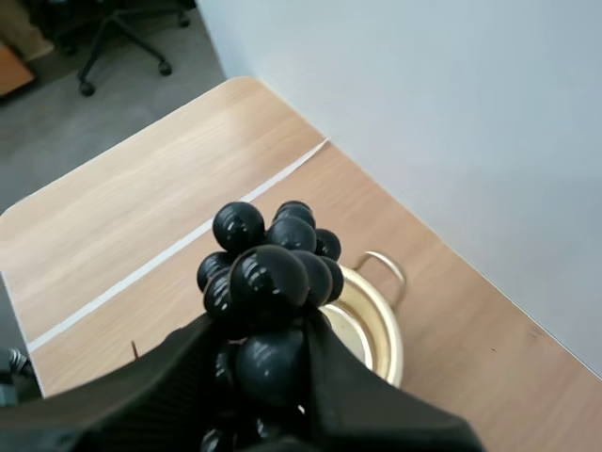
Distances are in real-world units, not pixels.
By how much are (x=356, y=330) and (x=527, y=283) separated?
17.7 centimetres

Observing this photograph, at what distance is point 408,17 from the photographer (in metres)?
0.271

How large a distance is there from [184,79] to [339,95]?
152.1 cm

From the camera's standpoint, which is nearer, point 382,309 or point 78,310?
point 382,309

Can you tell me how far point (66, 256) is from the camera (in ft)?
1.547

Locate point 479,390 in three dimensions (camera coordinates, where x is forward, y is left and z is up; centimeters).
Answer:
(34.7, -16.9, -15.4)

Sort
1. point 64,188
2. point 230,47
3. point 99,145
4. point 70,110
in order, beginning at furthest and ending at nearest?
point 70,110, point 99,145, point 230,47, point 64,188

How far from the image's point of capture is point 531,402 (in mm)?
337

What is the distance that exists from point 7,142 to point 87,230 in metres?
1.607

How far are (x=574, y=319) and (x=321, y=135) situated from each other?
1.203 feet

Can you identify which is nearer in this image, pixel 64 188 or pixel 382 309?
pixel 382 309

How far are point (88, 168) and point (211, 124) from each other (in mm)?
194

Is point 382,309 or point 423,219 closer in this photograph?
point 382,309

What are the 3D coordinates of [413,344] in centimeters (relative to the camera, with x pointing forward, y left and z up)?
(37.5, -11.3, -11.8)

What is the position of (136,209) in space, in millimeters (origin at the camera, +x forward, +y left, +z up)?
(496, 228, 28)

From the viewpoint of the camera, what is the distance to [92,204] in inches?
20.07

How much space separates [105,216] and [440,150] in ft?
1.419

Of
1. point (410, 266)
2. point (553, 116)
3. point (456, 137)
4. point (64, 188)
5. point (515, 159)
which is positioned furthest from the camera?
point (64, 188)

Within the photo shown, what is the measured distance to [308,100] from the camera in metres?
0.497

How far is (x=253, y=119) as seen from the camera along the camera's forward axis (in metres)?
0.556

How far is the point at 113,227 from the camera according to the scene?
48.6cm

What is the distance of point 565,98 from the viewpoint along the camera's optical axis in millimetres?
214

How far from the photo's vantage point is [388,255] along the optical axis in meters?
0.425
